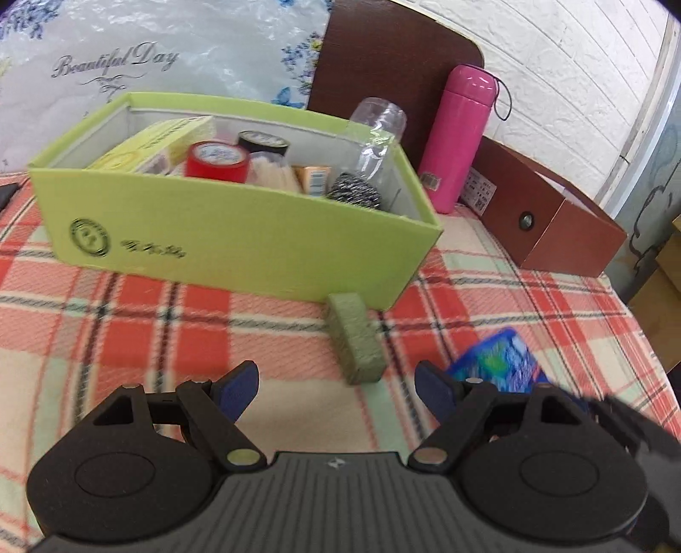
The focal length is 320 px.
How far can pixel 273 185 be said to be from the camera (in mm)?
218

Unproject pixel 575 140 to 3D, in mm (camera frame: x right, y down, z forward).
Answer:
(462, -285, 429)

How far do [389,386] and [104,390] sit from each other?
0.580 ft

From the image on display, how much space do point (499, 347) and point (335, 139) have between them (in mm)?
237

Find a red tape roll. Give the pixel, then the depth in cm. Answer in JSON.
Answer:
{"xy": [217, 160], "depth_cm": 18.6}

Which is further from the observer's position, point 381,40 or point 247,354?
point 381,40

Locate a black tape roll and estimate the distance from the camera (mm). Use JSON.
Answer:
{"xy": [263, 142], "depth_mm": 238}

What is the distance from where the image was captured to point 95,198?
0.474 ft

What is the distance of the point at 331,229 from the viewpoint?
0.179 m

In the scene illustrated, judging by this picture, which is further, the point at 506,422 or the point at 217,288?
the point at 217,288

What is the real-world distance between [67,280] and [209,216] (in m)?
0.132

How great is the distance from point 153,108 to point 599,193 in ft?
2.830

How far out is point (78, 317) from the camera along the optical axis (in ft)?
0.520

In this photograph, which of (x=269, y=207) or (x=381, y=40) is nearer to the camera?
(x=269, y=207)

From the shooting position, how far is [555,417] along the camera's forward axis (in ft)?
0.229

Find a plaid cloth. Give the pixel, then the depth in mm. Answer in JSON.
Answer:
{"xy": [128, 323], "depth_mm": 171}

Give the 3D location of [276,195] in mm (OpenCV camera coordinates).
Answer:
(-32, -48, 159)

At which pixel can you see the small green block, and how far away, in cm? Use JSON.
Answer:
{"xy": [356, 343], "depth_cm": 19.0}

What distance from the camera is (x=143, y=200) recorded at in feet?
0.499

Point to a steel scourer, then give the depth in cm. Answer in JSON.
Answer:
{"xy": [356, 194], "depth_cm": 24.6}

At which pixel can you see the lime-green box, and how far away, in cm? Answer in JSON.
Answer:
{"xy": [238, 243], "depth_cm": 18.2}

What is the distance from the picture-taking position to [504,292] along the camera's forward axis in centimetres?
30.7

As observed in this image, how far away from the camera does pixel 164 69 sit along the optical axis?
24.6cm
